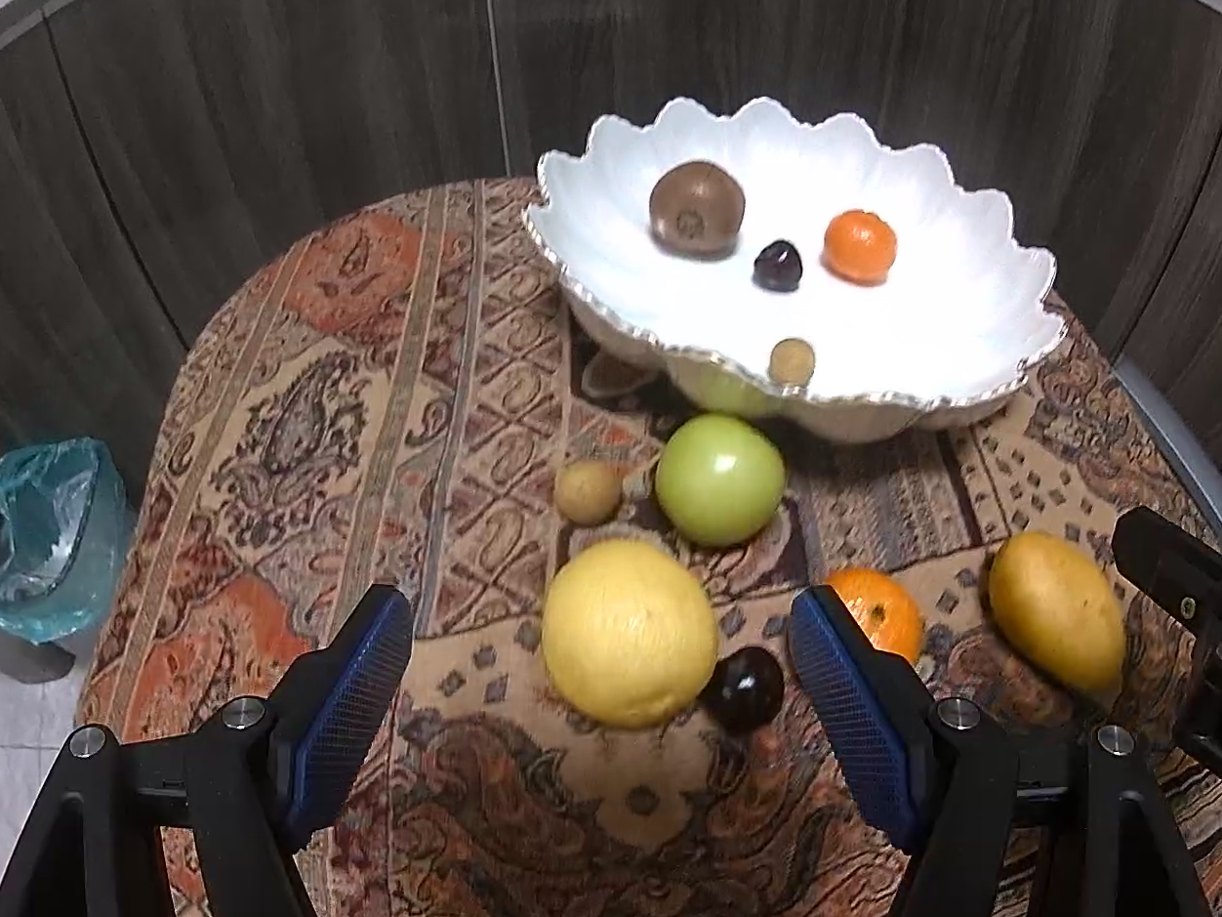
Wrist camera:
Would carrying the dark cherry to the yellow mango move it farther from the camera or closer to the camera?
Closer
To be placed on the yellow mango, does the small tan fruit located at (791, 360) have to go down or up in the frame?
Down
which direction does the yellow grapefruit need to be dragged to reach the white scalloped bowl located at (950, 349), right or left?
Right
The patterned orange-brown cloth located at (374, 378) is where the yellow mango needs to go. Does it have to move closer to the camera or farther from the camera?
Farther
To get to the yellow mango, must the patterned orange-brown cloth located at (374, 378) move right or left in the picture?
Right
